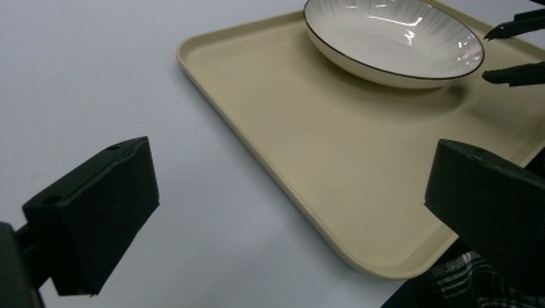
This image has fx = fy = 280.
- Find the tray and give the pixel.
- <309, 140>
